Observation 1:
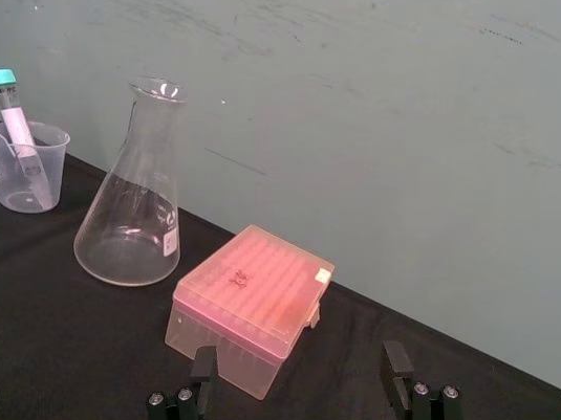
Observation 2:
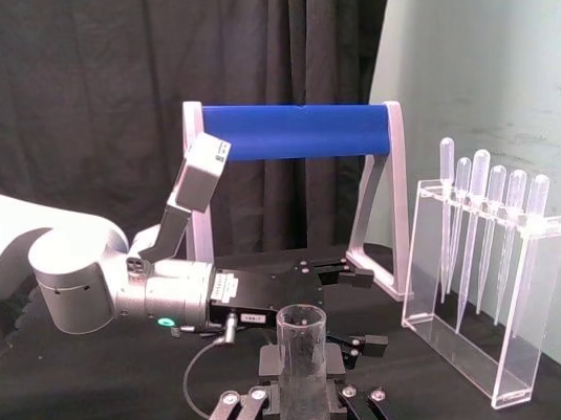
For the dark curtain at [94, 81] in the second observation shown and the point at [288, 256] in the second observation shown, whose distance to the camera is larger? the dark curtain at [94, 81] in the second observation shown
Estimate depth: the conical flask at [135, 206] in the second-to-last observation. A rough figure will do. 12 in
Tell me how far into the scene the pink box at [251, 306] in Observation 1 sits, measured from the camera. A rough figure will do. 11 in
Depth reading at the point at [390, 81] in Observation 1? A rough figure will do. 22 in
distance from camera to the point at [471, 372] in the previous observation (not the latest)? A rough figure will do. 14 in
